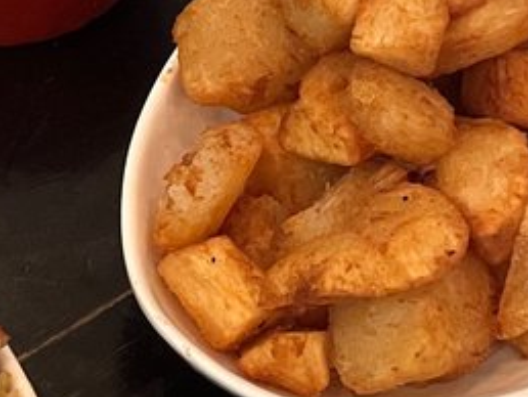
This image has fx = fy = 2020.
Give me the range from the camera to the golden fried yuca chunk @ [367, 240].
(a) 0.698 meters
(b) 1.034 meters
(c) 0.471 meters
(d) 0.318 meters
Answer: (c)
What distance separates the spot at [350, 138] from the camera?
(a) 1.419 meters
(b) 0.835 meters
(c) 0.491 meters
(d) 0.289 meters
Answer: (c)
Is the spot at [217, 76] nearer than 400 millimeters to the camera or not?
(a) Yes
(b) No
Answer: (b)
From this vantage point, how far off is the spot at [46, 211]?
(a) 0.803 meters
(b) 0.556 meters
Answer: (b)
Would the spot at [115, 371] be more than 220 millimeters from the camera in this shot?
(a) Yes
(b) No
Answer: (a)
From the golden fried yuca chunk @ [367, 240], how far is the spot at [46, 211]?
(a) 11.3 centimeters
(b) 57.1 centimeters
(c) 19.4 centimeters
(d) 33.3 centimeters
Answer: (a)
